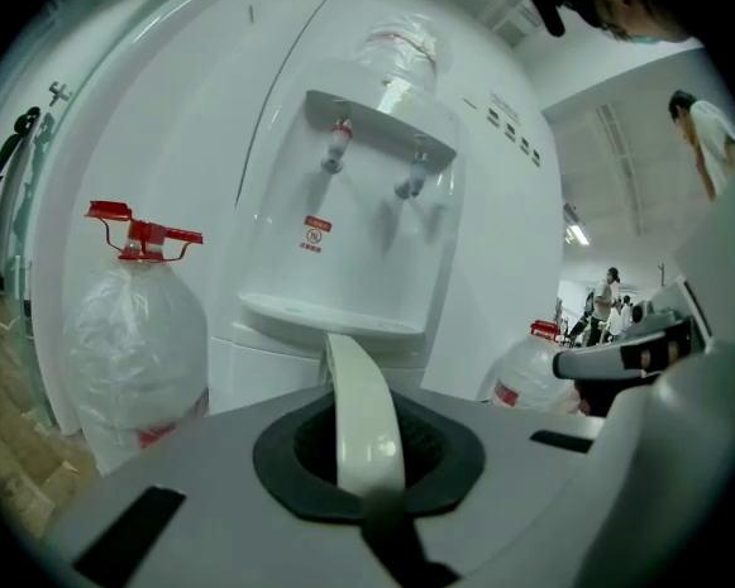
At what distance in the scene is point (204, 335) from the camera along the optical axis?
250 millimetres

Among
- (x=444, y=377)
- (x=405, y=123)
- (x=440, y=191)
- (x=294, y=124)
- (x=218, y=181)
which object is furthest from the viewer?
(x=444, y=377)

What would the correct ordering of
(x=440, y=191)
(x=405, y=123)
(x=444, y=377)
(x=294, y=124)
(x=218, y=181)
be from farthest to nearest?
(x=444, y=377) → (x=218, y=181) → (x=440, y=191) → (x=405, y=123) → (x=294, y=124)

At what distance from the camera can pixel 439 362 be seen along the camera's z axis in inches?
24.30

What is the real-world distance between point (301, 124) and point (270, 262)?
0.182 meters

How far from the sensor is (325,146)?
0.207 m

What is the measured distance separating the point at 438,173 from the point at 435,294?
0.614 ft

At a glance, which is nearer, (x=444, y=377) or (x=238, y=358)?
(x=238, y=358)

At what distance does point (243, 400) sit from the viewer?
193 millimetres

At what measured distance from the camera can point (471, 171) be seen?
58.4cm

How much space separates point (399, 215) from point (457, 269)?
424mm

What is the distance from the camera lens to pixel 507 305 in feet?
2.325

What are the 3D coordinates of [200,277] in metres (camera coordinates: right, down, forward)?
(-0.322, -0.031, 0.296)

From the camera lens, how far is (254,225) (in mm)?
190

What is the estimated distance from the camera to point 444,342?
2.012 ft

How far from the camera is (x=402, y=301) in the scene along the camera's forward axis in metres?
0.265

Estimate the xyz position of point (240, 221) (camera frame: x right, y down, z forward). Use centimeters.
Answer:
(-14.0, -8.0, 18.1)

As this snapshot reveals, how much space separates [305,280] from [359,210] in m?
0.116

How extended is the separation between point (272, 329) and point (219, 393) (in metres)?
0.117

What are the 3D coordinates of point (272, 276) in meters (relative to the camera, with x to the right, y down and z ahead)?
(-0.112, -0.021, 0.211)

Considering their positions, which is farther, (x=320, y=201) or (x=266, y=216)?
(x=320, y=201)

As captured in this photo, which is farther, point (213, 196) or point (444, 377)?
point (444, 377)

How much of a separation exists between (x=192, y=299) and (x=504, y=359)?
38.87 inches
